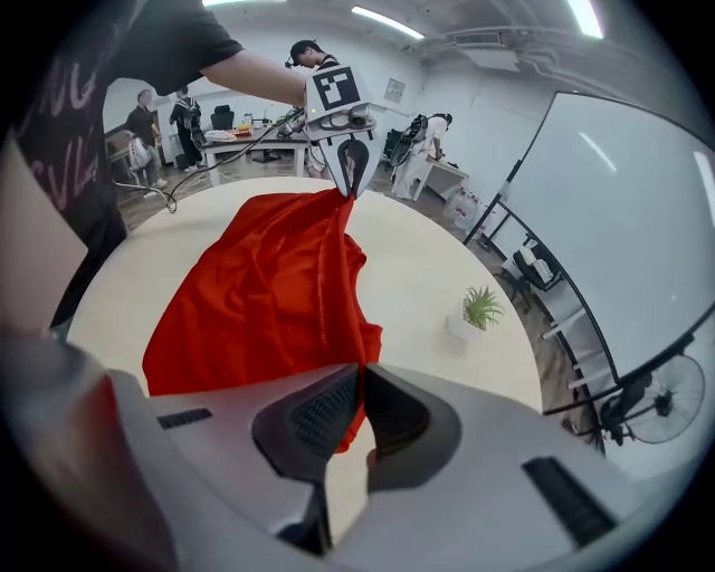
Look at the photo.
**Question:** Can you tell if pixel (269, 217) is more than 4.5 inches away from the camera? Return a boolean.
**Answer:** True

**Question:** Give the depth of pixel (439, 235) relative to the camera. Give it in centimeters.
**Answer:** Approximately 47.9 centimeters.

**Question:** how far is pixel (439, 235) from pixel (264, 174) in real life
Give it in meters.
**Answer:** Approximately 2.986 meters.

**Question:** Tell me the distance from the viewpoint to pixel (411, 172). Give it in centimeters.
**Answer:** Approximately 225.6 centimeters.

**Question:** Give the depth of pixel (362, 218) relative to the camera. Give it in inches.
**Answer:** Approximately 16.7 inches.

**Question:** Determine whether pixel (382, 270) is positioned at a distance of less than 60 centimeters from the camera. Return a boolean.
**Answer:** True

